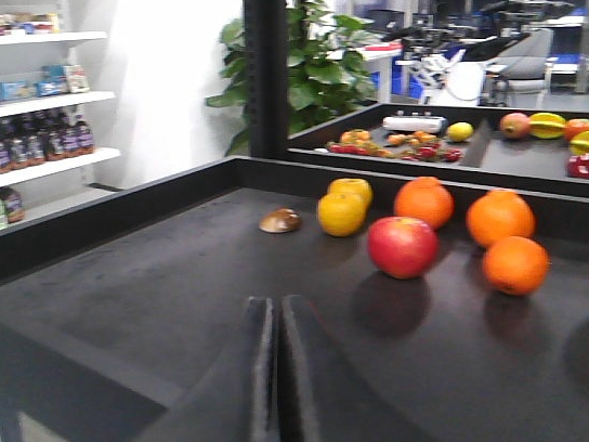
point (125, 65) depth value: 2.784 m.
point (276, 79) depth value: 1.180 m.
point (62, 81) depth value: 2.670 m.
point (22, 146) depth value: 2.415 m.
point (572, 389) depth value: 0.553 m.
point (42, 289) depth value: 0.771 m.
